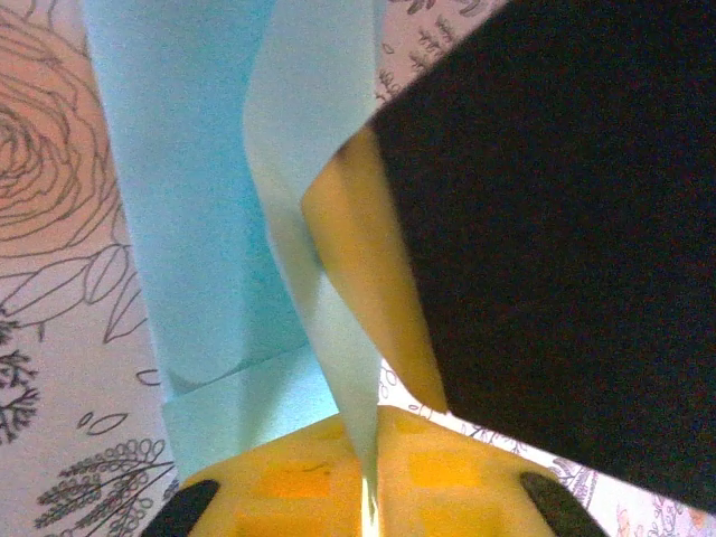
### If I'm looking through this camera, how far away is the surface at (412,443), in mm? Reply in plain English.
The surface at (412,443) sits about 74 millimetres away.

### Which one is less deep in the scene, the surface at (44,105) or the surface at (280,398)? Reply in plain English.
The surface at (44,105) is closer.

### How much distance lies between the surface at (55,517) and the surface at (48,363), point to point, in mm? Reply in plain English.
They're about 25 millimetres apart.

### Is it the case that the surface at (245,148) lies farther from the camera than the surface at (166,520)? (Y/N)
Y

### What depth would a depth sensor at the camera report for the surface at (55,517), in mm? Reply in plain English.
Roughly 71 millimetres.

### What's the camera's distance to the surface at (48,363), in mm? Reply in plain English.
Looks like 71 millimetres.

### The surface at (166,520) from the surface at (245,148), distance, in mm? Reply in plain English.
About 70 millimetres, straight-line.

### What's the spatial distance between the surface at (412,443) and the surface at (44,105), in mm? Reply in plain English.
The distance is about 84 millimetres.

